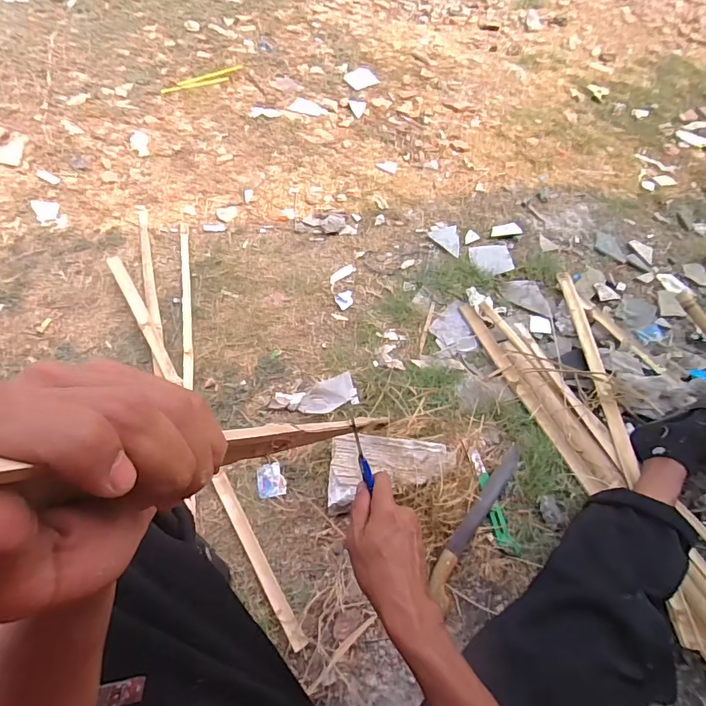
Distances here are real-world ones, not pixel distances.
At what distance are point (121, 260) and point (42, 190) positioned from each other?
42.2 centimetres

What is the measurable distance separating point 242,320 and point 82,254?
0.487 m

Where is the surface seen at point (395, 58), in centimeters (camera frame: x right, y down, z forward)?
(17.6, -120.9, 181.9)

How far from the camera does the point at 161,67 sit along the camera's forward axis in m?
1.653

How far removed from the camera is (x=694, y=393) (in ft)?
2.881

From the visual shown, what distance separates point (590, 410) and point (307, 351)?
604 mm

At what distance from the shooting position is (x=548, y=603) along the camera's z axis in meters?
0.566

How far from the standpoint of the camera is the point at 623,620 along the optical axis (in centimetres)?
51.1

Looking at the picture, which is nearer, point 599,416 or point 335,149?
point 599,416

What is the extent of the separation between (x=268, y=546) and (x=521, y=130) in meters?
1.593

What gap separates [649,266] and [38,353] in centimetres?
153.1

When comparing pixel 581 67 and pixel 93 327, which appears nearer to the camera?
pixel 93 327

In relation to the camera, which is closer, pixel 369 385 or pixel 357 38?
pixel 369 385

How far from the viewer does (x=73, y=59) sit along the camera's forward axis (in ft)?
5.214

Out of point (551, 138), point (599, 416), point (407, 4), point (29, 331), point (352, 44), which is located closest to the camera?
point (599, 416)

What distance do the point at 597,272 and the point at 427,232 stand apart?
466mm

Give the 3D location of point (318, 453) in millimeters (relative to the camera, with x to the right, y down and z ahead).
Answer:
(-66, 192, 844)

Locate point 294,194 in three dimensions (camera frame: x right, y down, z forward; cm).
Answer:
(-17.4, -47.5, 132.9)

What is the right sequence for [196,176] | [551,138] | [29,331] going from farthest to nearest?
[551,138] → [196,176] → [29,331]

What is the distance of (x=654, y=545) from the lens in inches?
25.18

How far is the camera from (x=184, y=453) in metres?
0.144

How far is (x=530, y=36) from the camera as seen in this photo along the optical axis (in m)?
2.118

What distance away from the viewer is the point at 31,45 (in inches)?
63.32
